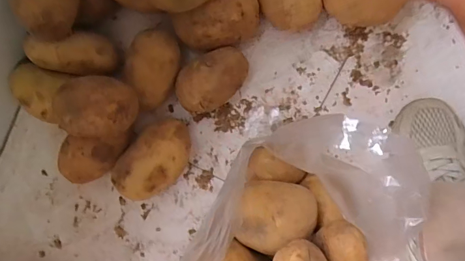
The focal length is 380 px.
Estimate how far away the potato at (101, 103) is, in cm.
48.8
